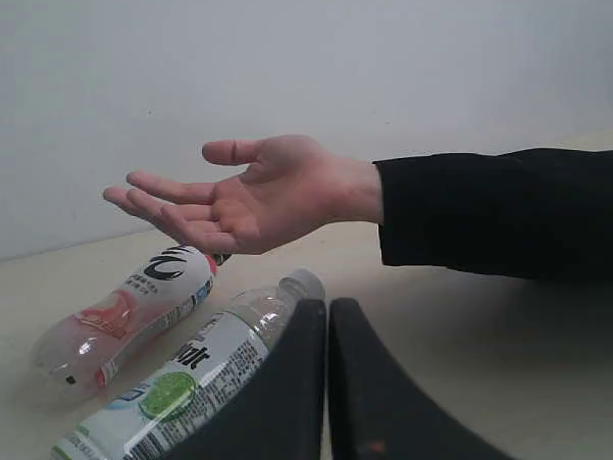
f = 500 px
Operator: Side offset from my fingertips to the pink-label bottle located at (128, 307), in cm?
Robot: Left by 17.4 cm
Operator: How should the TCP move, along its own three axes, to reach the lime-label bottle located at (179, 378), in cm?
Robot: Left by 9.8 cm, then down by 16.2 cm, then forward by 17.7 cm
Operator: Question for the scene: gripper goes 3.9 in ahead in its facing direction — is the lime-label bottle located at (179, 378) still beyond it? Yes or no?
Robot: Yes
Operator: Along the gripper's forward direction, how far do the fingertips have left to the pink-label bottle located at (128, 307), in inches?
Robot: 11.4 in
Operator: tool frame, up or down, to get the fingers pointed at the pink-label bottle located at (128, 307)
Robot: Down
